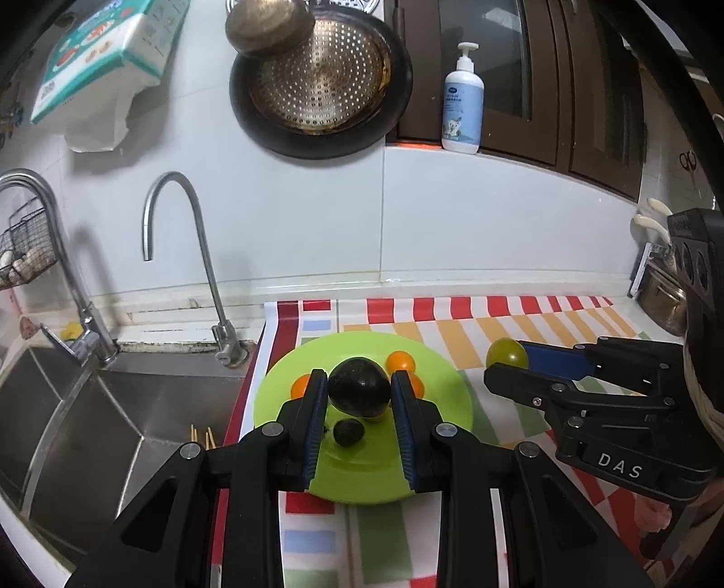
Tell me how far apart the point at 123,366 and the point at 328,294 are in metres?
0.37

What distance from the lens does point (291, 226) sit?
37.0 cm

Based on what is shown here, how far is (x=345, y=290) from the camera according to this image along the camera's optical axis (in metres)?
0.41

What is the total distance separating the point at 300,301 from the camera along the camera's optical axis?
0.41 meters

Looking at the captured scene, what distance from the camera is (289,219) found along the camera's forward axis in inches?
14.31

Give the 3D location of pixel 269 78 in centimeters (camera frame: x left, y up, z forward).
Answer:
(10.1, 25.9, 22.4)

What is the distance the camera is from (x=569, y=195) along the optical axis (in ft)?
1.21

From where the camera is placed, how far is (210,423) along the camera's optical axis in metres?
0.27

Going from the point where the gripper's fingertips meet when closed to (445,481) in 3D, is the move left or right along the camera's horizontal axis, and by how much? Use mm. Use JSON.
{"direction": "right", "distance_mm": 24}

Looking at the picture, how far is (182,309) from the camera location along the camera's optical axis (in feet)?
1.31

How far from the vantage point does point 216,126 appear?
276mm

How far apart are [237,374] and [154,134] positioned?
0.37 m

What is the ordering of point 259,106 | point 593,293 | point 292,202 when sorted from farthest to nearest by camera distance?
point 593,293 → point 292,202 → point 259,106

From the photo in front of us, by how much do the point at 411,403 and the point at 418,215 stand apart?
13.28 inches

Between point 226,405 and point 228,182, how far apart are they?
29.2 cm

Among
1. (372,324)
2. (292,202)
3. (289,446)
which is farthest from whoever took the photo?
(372,324)

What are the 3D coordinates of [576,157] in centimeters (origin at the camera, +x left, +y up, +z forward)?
(-45.7, 31.5, 38.5)

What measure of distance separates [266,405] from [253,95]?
34.7 centimetres

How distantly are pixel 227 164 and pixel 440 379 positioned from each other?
382 mm

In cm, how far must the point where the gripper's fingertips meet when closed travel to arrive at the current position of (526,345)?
10.9

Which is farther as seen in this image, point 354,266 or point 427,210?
point 354,266

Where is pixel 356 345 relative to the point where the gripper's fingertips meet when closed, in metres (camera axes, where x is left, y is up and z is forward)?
(0.003, -0.013, 0.213)

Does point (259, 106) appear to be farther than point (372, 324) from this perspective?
No

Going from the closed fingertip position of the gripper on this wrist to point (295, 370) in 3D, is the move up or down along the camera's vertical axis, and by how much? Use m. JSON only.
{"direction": "down", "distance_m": 0.037}

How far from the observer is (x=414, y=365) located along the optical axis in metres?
0.30

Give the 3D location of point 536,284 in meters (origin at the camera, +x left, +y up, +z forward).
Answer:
(-0.334, 0.043, 0.445)

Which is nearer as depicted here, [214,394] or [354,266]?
[214,394]
